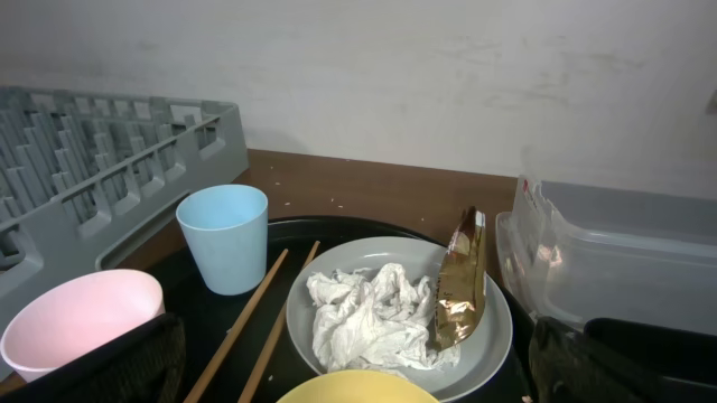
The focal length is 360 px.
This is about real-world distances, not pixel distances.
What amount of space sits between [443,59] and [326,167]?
0.813 ft

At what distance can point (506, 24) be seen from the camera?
504mm

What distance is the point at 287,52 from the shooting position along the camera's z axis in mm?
588

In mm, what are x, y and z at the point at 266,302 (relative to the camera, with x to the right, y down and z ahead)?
(-82, 94, 335)

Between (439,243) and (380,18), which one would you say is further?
(380,18)

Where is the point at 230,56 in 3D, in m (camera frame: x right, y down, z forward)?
(-0.211, -0.243, 0.611)

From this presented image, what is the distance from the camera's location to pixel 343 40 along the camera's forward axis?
561 mm

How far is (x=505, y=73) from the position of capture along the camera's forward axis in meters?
0.533

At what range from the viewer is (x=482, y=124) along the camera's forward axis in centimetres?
57.4

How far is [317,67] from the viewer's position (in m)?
0.589

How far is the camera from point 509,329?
0.936 feet

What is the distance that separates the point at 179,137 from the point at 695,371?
1.759 feet

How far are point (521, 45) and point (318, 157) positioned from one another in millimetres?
362

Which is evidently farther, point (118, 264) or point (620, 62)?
point (620, 62)

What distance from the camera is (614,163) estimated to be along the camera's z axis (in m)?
0.557

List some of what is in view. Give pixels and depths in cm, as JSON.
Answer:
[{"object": "plate", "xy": [493, 337], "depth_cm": 29.7}]

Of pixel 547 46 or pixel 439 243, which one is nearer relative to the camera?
pixel 439 243

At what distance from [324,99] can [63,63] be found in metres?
0.522
